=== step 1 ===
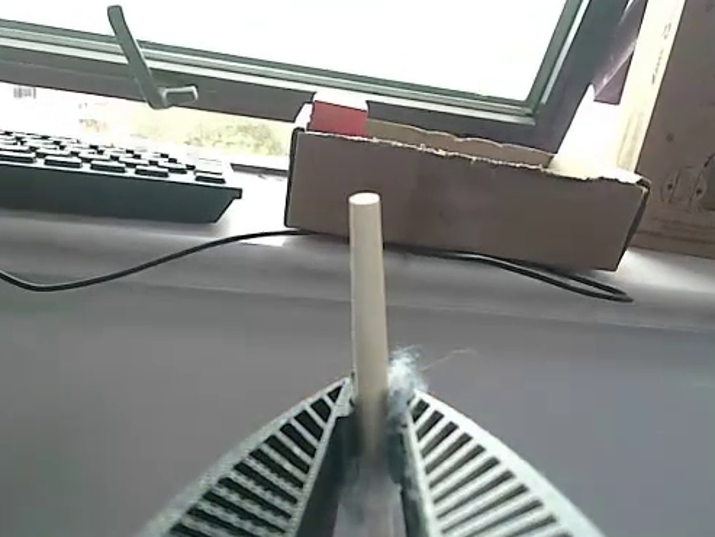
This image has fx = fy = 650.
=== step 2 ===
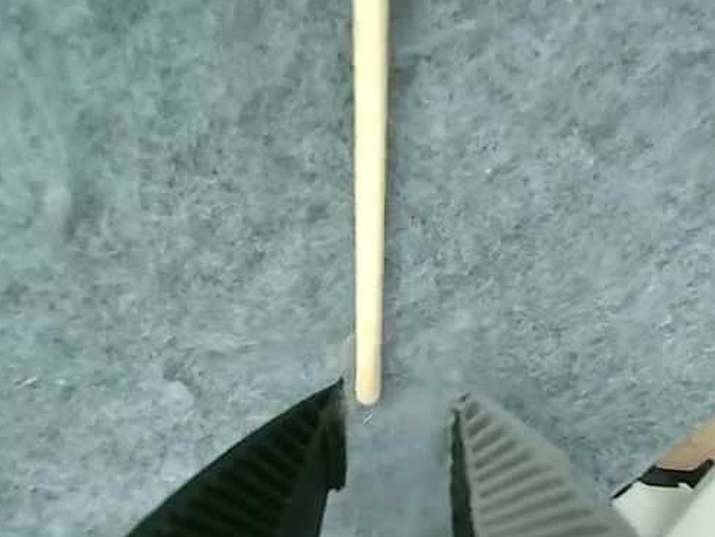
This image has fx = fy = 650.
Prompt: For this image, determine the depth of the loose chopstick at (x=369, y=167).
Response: 12.0 cm or so.

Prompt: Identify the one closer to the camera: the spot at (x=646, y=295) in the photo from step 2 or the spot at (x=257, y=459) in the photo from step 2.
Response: The spot at (x=257, y=459) in the photo from step 2 is closer.

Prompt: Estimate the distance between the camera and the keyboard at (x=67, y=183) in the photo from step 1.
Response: The depth is 30.2 cm.

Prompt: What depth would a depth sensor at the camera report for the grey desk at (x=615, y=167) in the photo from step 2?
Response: Approximately 13.1 cm.

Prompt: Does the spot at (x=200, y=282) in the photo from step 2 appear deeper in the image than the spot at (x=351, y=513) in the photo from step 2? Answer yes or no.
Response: no

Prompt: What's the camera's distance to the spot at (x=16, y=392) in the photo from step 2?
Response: 13.9 cm from the camera.

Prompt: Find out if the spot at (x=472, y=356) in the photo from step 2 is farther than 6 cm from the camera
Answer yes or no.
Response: yes

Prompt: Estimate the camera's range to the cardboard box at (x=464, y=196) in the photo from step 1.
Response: About 32.9 cm.

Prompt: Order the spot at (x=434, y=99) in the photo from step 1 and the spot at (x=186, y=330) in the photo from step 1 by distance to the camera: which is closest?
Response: The spot at (x=186, y=330) in the photo from step 1 is closer.

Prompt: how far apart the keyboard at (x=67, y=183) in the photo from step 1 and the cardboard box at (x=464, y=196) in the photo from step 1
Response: Somewhere around 18.5 cm.

